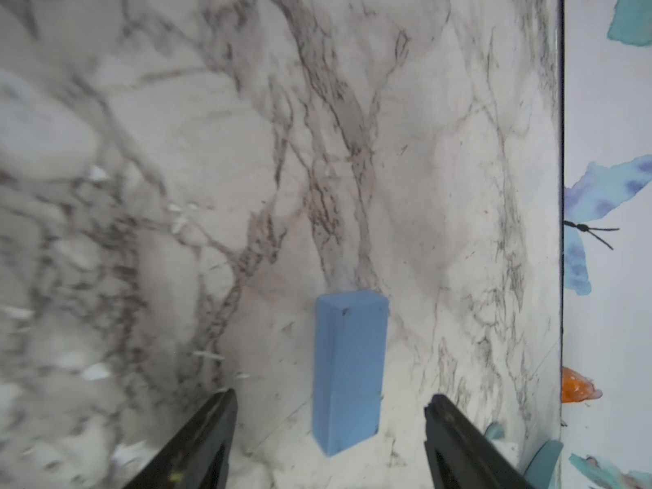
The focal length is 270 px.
Question: Need to know the nearer one: point x=461, y=257 or point x=307, y=409.
A) point x=461, y=257 B) point x=307, y=409
Answer: B

Question: Need to know the nearer one: point x=178, y=168 or point x=328, y=471.
A) point x=178, y=168 B) point x=328, y=471
Answer: A

Question: Need to know the nearer one: point x=531, y=234 or point x=74, y=267.
A) point x=531, y=234 B) point x=74, y=267
Answer: B

Question: How far off is point x=472, y=378 from whoever took this picture?
A) 78.2 cm B) 156.2 cm C) 19.6 cm D) 39.1 cm
Answer: C

Question: Compute the norm of the vector from point x=328, y=471 to point x=74, y=267.
A) 13.5 cm B) 8.2 cm
Answer: A

Question: how far apart point x=461, y=257 and point x=472, y=378
A) 24.1 cm B) 8.9 cm C) 14.7 cm
Answer: B

Question: I'm wondering how far point x=307, y=409 is from point x=178, y=168.
A) 10.5 cm B) 17.8 cm
Answer: A

